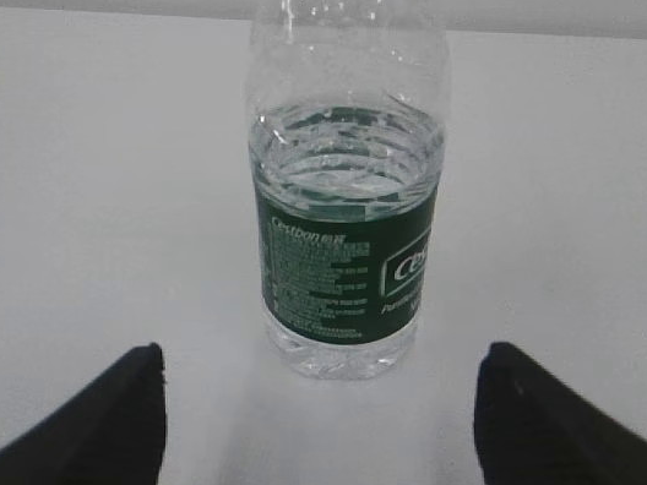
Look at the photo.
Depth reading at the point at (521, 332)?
9.5 inches
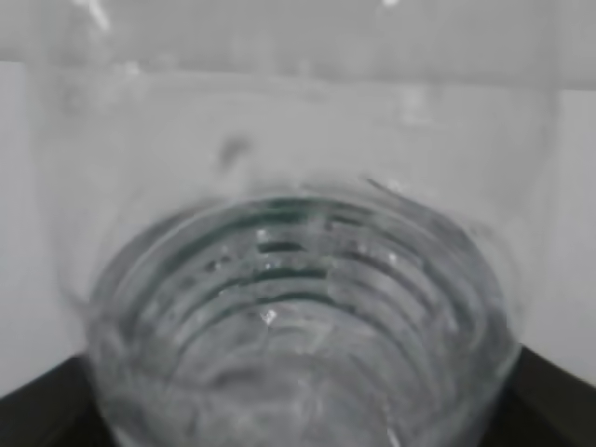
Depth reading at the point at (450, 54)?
13.9 inches
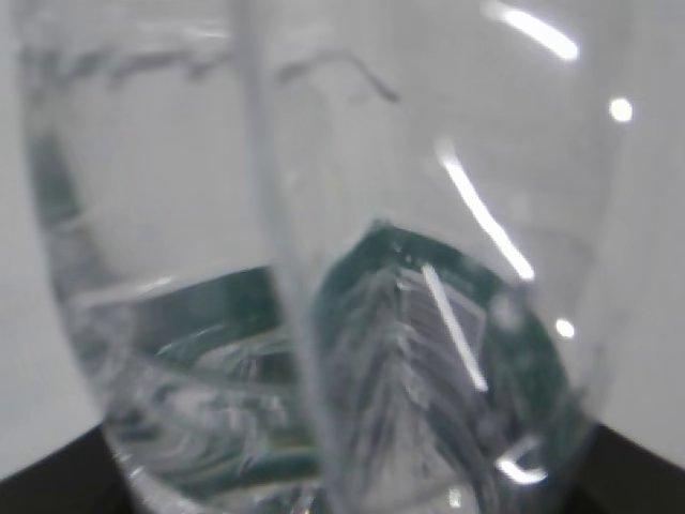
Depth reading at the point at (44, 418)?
11.8 inches
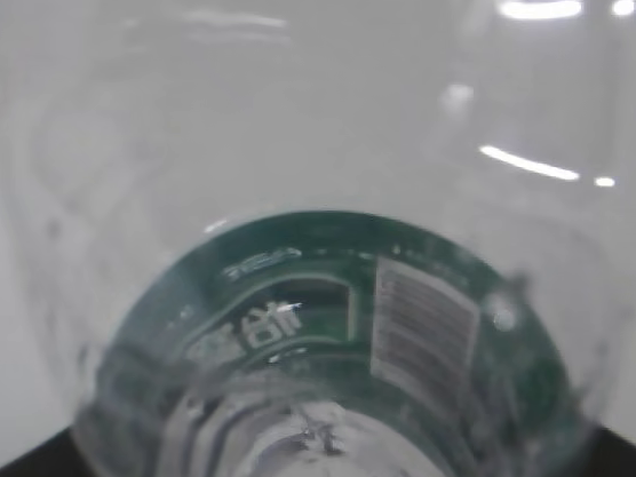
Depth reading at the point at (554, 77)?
15.0 inches
